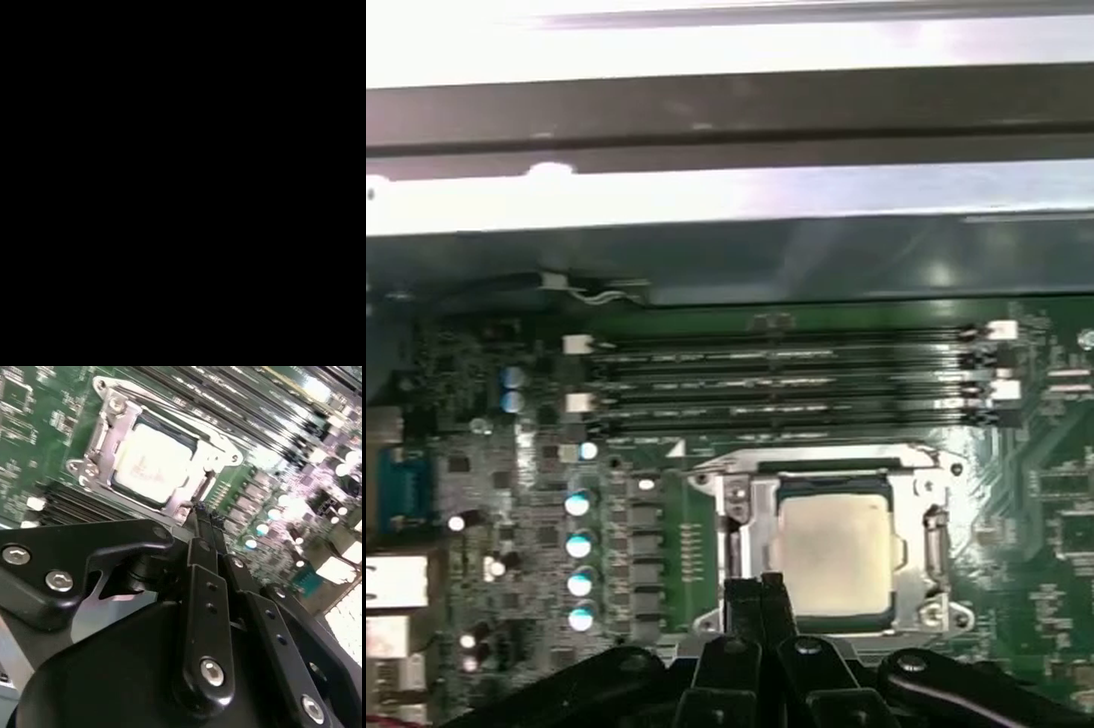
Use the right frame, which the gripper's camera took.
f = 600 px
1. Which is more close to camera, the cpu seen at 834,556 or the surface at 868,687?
The surface at 868,687
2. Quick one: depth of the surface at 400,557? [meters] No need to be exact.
0.19 meters
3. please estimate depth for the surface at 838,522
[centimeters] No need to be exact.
21 centimeters
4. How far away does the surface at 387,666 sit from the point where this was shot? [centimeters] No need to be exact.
20 centimeters
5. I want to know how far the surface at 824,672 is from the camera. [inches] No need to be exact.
4 inches
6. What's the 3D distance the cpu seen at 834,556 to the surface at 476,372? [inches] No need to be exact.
6 inches
